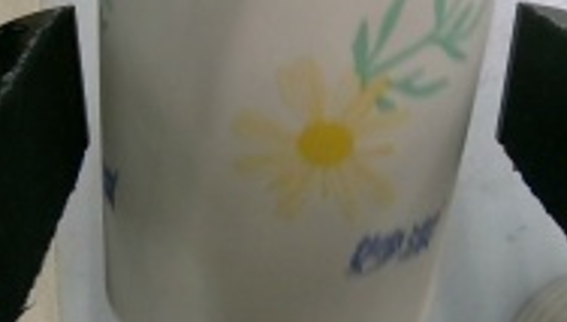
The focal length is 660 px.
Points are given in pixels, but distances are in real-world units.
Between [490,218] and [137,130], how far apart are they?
0.440ft

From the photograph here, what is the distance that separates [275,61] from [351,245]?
24 mm

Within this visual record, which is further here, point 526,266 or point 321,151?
point 526,266

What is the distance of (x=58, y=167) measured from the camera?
8.5 centimetres

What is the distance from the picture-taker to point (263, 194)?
0.242 ft

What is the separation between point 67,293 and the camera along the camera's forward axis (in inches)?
6.31

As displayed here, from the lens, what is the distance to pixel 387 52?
0.210 feet

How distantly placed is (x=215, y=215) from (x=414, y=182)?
2.4 centimetres

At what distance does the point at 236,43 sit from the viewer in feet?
0.219

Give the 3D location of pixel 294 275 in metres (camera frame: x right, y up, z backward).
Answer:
(0.001, -0.013, -0.079)

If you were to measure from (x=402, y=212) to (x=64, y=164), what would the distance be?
4.5 centimetres

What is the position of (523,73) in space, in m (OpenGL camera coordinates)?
(0.033, 0.012, -0.091)

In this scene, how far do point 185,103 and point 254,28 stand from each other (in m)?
0.012

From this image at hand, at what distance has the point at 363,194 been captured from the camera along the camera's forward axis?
0.248 feet

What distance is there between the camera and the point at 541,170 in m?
0.089

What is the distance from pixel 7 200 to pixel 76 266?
0.095 metres

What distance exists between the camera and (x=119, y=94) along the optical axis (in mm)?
78

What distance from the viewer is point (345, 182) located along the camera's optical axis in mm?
74

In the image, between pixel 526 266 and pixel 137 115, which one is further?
pixel 526 266

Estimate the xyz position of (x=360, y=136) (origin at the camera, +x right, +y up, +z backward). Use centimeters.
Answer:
(0.8, 0.3, -7.1)

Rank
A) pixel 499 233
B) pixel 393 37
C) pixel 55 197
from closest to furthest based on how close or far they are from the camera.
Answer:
pixel 393 37 → pixel 55 197 → pixel 499 233

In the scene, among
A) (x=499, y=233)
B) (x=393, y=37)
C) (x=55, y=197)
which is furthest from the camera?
(x=499, y=233)
